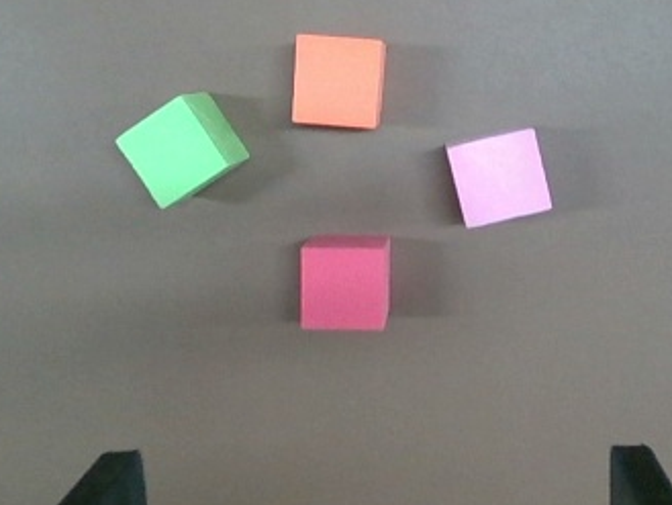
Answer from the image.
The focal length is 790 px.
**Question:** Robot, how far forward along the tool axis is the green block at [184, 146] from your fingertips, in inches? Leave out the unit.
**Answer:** 15.8

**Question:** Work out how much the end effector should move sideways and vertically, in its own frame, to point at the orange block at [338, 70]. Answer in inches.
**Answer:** 2.0 to the left; 3.3 up

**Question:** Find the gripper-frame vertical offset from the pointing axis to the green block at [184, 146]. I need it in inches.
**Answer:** 1.2 up

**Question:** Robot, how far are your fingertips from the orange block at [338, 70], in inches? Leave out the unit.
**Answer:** 16.3

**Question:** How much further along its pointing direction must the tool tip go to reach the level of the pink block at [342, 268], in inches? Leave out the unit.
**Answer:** 15.7

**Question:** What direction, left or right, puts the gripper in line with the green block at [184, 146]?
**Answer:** left

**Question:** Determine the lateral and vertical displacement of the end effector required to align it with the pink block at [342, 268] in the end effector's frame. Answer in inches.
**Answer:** 2.0 to the left; 2.2 down

